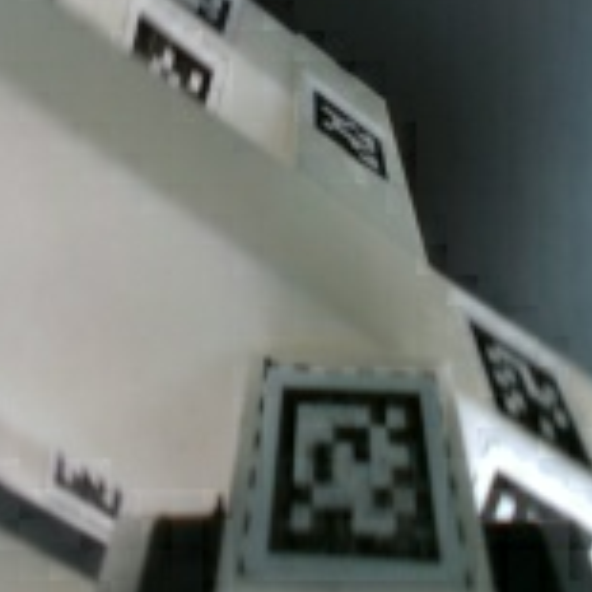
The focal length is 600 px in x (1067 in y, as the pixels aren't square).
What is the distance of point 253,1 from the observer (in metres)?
0.182

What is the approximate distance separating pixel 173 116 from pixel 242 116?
2.02 inches

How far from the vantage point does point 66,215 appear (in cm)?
9.4

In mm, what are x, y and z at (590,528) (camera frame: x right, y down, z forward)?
(45, 20, 94)

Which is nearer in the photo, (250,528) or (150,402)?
(250,528)

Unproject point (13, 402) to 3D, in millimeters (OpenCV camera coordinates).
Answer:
(-47, 10, 101)

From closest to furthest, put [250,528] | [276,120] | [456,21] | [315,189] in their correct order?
[250,528] < [315,189] < [276,120] < [456,21]

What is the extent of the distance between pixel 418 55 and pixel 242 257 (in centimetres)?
10.8

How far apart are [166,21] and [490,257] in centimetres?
11.4

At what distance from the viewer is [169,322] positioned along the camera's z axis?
0.321ft

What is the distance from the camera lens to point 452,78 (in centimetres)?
18.6

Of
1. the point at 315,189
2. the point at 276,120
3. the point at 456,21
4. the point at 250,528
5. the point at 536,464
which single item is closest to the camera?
the point at 250,528

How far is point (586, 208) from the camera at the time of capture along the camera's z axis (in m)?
0.197

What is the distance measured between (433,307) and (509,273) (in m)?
0.110

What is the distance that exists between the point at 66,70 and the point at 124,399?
32 mm

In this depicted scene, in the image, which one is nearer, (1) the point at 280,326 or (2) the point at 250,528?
(2) the point at 250,528

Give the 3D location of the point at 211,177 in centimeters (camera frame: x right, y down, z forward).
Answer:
(-1.4, -1.1, 10.3)

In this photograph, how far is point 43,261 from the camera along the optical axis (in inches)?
3.75

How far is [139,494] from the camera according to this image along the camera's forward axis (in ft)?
0.344

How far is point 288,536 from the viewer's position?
6.8cm

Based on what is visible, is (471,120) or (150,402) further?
(471,120)

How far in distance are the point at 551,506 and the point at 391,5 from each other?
4.39 inches

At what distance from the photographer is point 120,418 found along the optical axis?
0.102m
